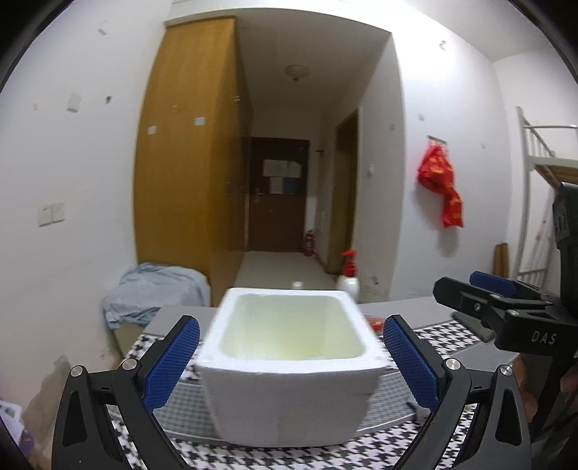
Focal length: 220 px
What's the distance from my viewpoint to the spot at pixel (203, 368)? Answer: Somewhere near 0.16 m.
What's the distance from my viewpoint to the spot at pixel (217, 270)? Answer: Somewhere near 1.68 m.
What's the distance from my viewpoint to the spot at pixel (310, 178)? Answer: Somewhere near 3.82 m.
